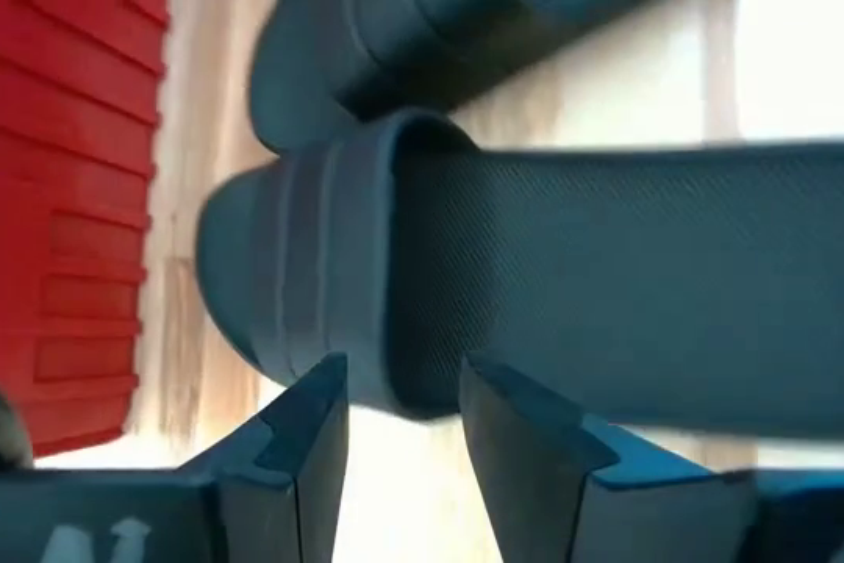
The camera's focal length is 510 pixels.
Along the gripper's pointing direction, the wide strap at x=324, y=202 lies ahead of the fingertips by 0.066 m.
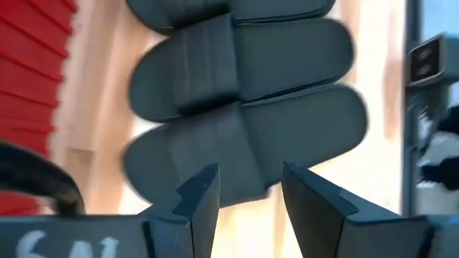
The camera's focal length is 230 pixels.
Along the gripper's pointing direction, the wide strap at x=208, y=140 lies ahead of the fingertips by 0.095 m.
